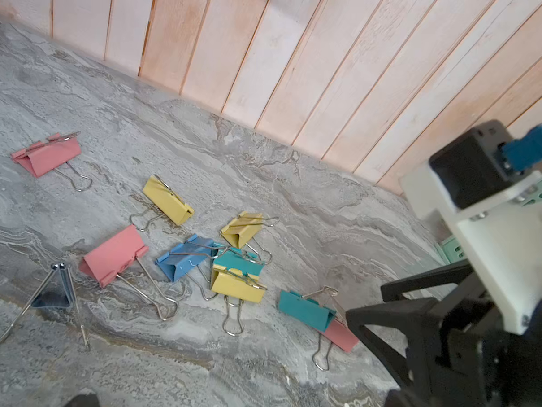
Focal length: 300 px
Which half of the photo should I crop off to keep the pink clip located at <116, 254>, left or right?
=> right
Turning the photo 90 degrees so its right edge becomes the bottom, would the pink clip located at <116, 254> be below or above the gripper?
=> above
